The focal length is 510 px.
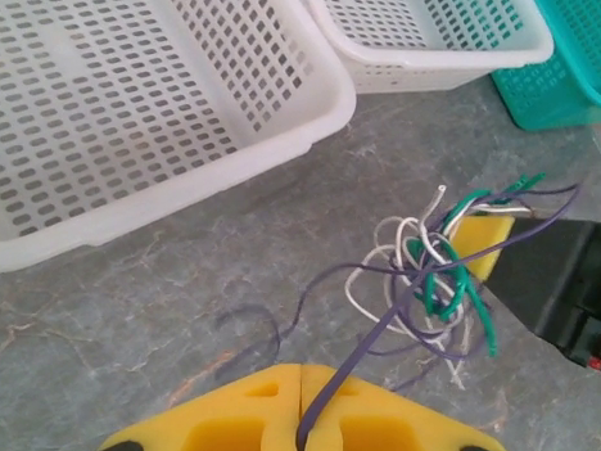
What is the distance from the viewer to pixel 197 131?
1.286ft

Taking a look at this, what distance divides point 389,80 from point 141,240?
256 millimetres

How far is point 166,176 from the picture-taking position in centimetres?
36.8

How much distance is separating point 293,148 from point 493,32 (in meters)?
0.328

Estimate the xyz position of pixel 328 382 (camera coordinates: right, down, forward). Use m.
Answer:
(0.004, 0.025, 0.083)

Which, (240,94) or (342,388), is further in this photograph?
(240,94)

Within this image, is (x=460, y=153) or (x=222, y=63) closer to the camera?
(x=222, y=63)

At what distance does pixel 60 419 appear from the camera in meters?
0.292

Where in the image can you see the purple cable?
(375, 332)

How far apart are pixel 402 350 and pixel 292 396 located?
343 mm

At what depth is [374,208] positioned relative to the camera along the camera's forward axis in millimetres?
445

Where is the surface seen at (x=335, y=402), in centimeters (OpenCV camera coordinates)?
(0.5, 2.6, 7.7)

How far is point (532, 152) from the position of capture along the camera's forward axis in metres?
0.572

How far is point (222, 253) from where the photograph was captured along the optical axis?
0.371 metres

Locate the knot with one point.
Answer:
[439,265]

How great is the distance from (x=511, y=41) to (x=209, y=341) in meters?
0.405

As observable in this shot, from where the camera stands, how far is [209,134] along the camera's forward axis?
0.396m

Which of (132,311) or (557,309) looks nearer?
(557,309)

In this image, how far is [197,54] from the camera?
0.412m
